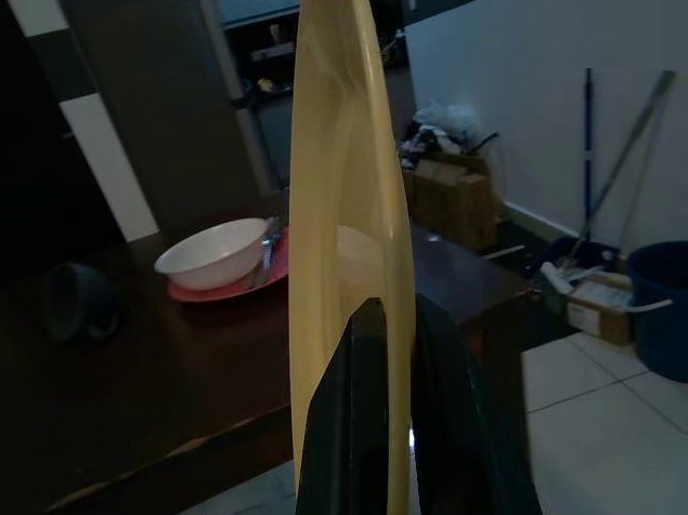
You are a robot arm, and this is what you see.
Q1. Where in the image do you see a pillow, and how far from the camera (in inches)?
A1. There isn't a pillow in this view.

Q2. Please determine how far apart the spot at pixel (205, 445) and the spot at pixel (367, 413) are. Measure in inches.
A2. 12.2 inches

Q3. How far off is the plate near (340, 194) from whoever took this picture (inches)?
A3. 7.2 inches

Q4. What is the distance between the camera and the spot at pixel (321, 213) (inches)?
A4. 8.0 inches

